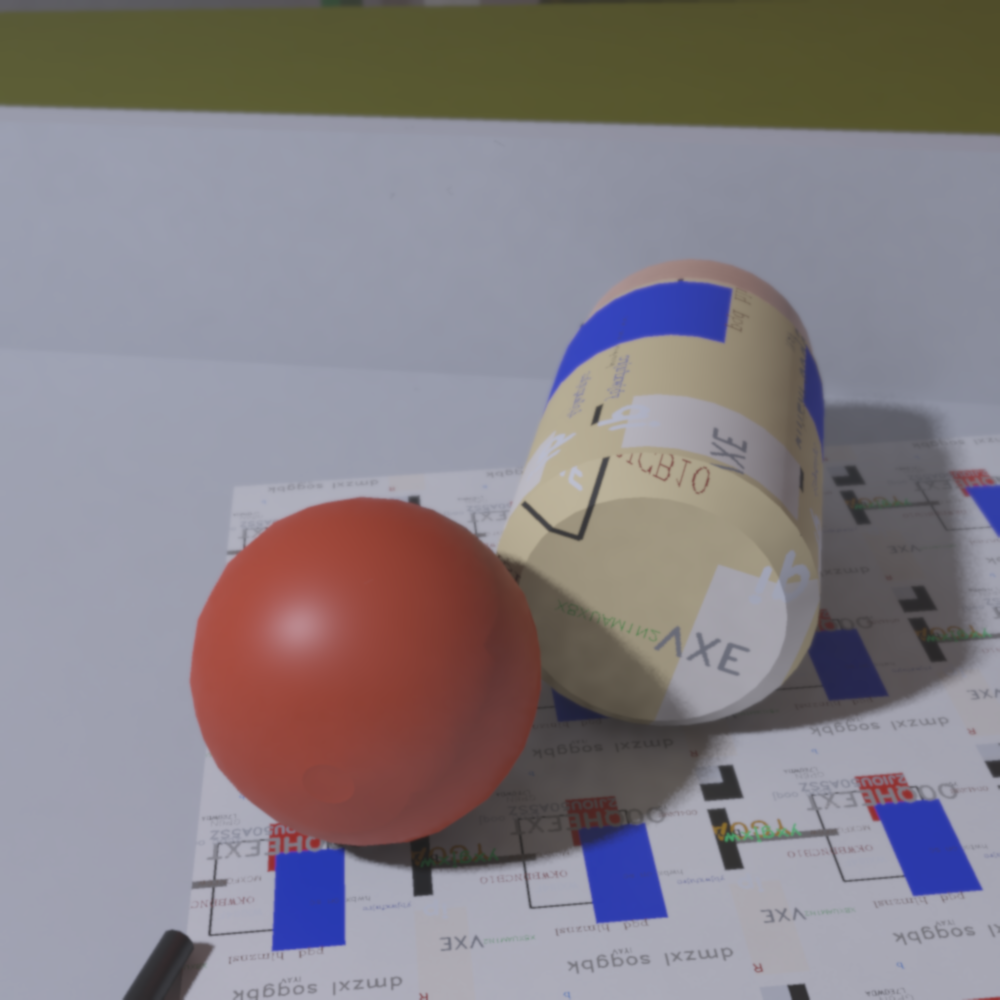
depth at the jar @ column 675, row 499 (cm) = 29.6
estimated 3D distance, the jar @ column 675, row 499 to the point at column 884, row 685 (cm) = 7.7
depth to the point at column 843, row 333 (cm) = 44.5
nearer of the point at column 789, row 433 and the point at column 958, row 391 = point at column 789, row 433
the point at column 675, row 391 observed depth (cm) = 32.0
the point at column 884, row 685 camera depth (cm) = 34.0
